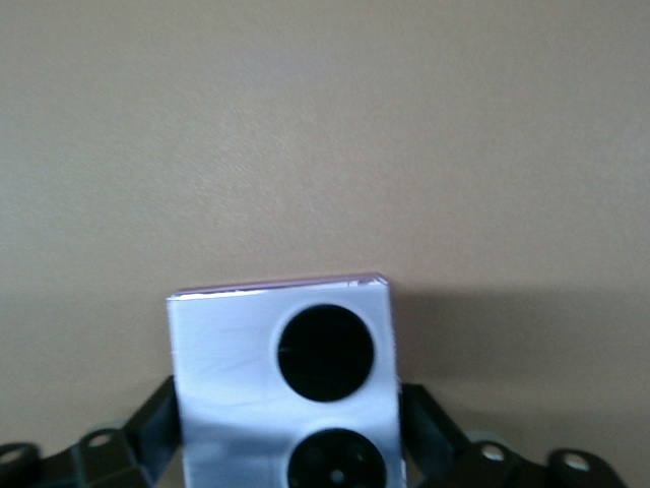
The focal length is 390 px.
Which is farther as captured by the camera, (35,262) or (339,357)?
(35,262)

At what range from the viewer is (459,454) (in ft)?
0.336

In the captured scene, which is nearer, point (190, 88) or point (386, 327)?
point (386, 327)

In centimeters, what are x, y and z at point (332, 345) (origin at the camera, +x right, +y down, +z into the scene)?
(0.2, 3.2, 12.6)

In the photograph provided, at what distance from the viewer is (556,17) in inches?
5.56

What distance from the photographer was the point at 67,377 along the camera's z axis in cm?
15.2

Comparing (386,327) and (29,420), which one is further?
(29,420)

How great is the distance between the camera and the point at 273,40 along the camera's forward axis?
0.148 metres

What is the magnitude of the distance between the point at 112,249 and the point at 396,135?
117mm

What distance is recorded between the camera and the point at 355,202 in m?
0.145

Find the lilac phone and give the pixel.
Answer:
[282,381]

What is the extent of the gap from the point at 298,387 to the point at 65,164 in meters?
0.125

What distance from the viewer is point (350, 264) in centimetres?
14.5

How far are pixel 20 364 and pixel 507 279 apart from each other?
0.621 feet

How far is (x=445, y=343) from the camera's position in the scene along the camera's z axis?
143mm

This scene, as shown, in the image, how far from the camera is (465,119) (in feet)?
0.469

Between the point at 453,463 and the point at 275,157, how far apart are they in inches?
4.46

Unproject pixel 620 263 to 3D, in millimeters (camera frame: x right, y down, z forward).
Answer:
(104, 7, 139)
